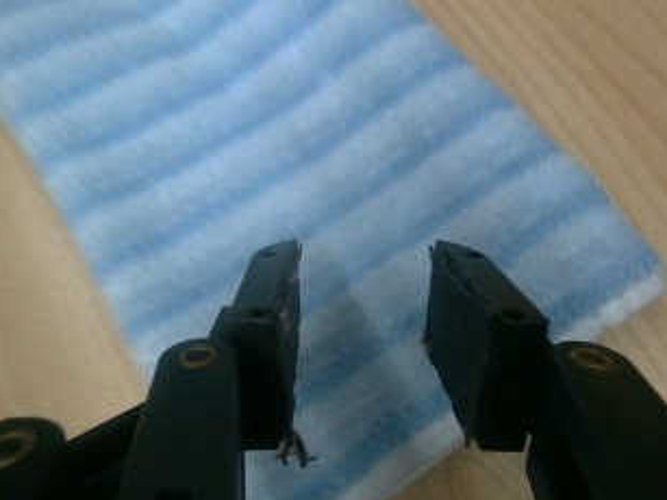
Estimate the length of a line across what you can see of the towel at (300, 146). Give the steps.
Actual span: about 14.4 cm
Edges: (102, 289), (446, 42)
Span in pixels = sqrt((446 - 102)^2 + (289 - 42)^2) = 423 px
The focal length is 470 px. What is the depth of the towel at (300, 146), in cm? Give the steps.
Distance from the camera = focal length * actual span / span in pixels = 470 * 14.4 / 423 = 16.0 cm
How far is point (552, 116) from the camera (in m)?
0.160
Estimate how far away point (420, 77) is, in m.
0.164
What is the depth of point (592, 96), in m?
0.162
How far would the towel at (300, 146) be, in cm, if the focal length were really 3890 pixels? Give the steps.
Distance from the camera = focal length * actual span / span in pixels = 3890 * 14.4 / 423 = 132.4 cm
